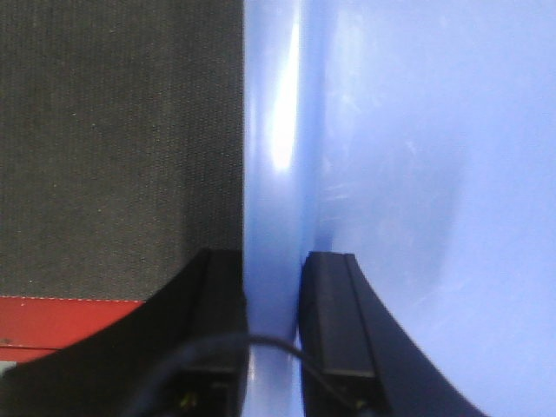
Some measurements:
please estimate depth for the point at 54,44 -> It's 7.8 in away.
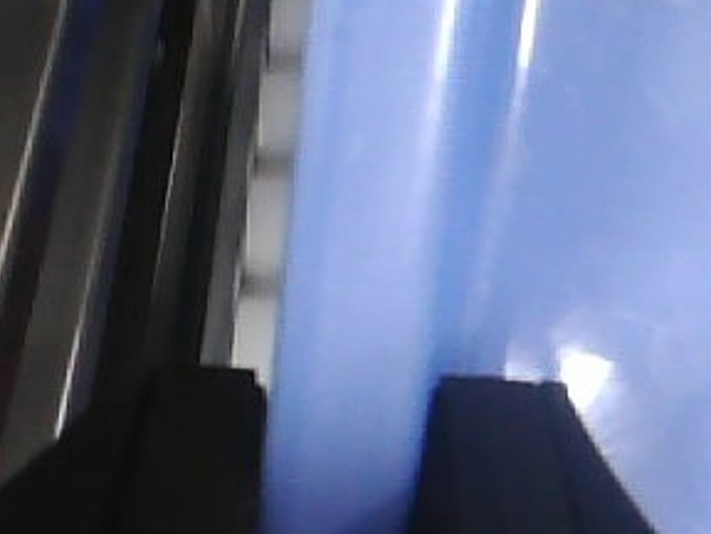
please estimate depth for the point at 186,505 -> It's 3.5 in away.
